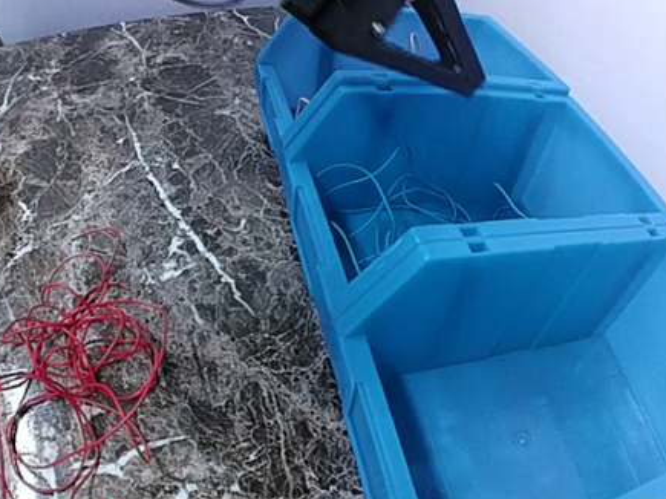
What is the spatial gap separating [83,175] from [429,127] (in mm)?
294

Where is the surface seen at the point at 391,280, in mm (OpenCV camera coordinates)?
(29, 15, 260)

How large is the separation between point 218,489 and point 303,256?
0.524ft

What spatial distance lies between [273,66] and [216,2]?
0.35 metres

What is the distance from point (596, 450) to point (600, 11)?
537mm

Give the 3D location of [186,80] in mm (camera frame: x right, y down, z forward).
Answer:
(-161, -190, 549)

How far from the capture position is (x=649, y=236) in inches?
11.26

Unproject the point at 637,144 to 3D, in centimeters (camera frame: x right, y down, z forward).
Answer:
(37.3, -13.4, 56.5)

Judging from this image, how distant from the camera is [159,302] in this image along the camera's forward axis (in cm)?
34.2

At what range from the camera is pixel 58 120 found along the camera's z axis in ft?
1.57

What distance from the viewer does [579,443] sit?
30.4 cm

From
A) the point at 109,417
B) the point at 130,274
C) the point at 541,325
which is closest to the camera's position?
the point at 109,417

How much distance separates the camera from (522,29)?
70.8cm

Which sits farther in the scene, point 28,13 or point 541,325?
point 28,13

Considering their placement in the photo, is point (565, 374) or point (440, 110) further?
point (440, 110)

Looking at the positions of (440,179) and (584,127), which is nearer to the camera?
(584,127)

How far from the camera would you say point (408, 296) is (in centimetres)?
26.2

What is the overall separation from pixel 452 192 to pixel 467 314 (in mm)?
174

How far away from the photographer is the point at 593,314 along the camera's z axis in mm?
337

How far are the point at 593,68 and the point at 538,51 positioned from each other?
109 millimetres

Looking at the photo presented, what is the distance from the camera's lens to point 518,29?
0.72 m

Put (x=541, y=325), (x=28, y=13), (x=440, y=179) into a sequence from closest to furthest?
(x=541, y=325), (x=440, y=179), (x=28, y=13)

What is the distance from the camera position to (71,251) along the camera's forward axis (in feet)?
1.19
